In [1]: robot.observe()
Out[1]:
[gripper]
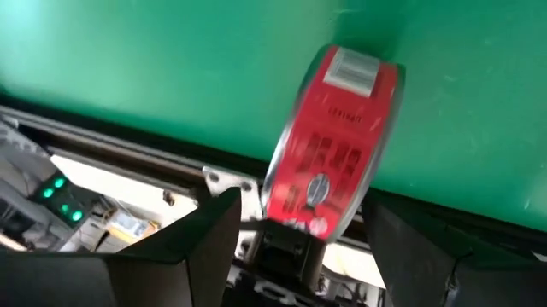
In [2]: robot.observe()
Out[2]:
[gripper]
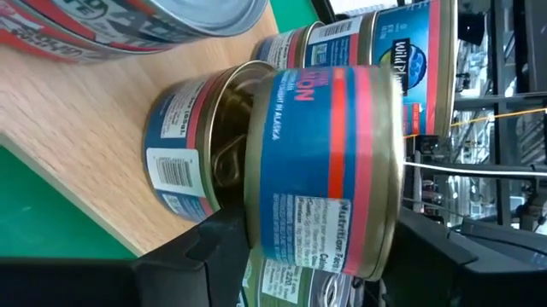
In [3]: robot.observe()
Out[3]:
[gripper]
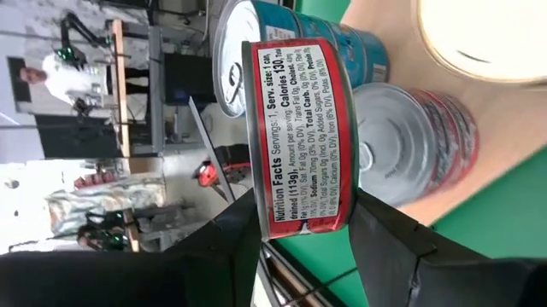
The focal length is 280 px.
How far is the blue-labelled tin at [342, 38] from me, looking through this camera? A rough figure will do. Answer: 202 mm
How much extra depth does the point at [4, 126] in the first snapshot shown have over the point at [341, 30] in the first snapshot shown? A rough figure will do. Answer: 189 mm
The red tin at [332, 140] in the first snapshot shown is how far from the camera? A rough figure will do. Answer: 91 mm
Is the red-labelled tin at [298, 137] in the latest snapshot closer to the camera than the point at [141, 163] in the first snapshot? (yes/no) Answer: Yes
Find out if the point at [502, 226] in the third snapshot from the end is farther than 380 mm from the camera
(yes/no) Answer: No
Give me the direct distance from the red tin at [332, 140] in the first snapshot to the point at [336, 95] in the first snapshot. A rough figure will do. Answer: 15 mm
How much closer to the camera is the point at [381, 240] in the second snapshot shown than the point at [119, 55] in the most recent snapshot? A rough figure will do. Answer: 2140 mm
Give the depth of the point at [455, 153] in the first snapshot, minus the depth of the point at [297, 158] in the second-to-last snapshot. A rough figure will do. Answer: 93 mm
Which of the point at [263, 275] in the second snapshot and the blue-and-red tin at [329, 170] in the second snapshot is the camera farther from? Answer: The point at [263, 275] in the second snapshot
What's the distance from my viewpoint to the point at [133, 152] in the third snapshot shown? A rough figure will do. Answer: 2732 mm
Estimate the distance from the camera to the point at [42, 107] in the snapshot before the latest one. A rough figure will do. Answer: 91 mm
